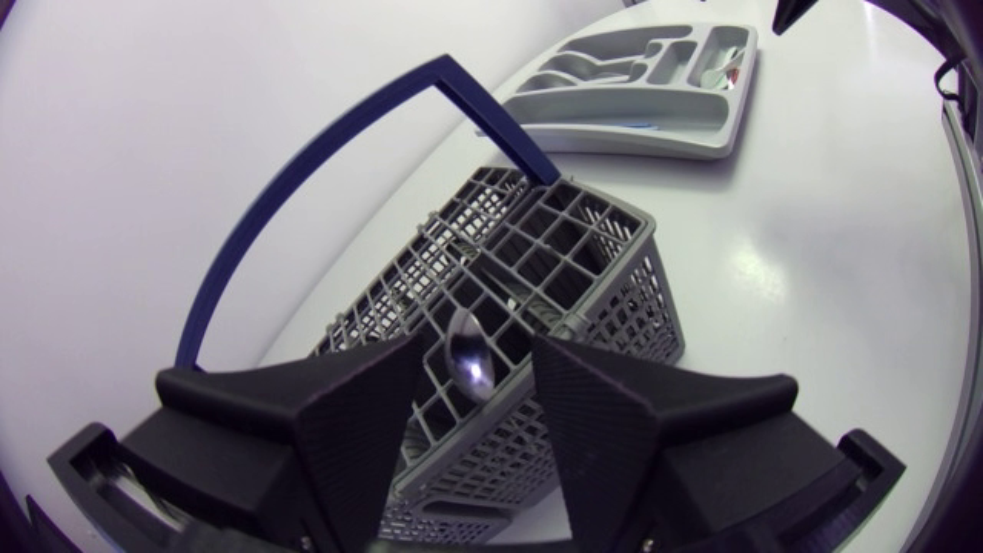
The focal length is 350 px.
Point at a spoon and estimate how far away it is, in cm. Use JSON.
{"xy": [466, 346], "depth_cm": 10.7}
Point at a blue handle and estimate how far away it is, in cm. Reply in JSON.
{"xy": [441, 74], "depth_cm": 13.5}
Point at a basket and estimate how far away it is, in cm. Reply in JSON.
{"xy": [533, 255], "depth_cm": 15.4}
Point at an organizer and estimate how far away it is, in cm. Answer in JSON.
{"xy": [616, 99], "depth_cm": 36.0}
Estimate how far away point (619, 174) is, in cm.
33.1
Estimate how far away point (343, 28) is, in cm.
58.4
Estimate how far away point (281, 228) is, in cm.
63.4
